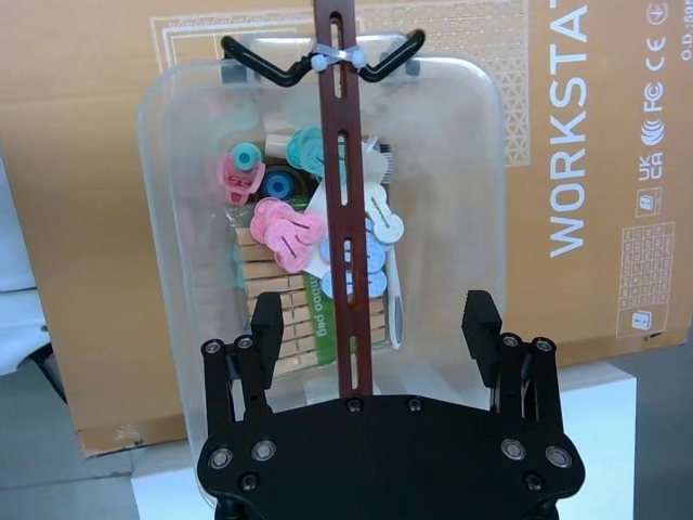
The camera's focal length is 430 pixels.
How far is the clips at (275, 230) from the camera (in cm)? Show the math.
Real span ≈ 5.2 cm
Edges: (252, 219), (310, 248)
Span in pixels = √((310 - 252)² + (248 - 219)²) = 65 px
Distance = focal length · real span / span in pixels = 430 · 5.2 / 65 = 34.4 cm
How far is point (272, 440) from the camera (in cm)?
11.2
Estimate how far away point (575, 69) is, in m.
0.398
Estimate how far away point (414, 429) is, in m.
0.114
